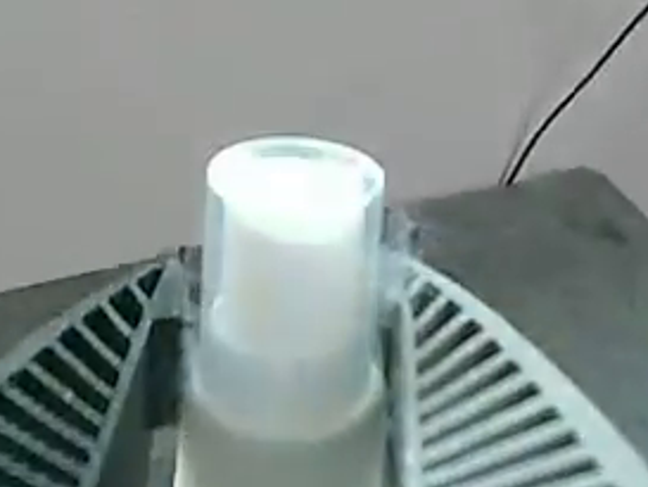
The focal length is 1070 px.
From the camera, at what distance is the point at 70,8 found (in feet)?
1.592

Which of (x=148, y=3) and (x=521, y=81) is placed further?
(x=521, y=81)

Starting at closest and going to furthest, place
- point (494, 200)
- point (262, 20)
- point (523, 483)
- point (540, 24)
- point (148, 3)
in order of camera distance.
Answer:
point (523, 483)
point (148, 3)
point (262, 20)
point (540, 24)
point (494, 200)

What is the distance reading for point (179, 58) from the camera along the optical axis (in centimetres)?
54.2

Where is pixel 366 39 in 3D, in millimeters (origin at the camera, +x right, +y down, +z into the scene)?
(25, -117, 611)

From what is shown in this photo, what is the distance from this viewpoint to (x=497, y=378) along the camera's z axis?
0.108m

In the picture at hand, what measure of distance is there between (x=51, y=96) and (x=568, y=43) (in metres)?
0.370

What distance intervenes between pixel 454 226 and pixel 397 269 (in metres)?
0.617

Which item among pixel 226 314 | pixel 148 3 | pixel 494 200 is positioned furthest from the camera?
pixel 494 200

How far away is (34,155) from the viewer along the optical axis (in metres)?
0.527

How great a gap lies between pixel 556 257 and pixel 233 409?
0.633m

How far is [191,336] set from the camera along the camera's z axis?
0.125 metres

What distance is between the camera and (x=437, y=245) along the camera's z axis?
71.1 centimetres

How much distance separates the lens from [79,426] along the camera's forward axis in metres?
0.103

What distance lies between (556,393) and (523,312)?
1.890ft

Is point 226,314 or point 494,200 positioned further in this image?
point 494,200

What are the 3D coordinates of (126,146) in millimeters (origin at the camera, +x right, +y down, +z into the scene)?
(-104, -51, 558)

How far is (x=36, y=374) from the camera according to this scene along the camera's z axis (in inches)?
4.27

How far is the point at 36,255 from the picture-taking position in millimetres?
567

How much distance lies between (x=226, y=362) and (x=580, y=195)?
2.345 ft

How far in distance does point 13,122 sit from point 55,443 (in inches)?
17.00

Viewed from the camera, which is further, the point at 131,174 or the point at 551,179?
the point at 551,179

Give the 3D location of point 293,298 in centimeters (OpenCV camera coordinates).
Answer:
(-0.3, 0.6, 11.6)
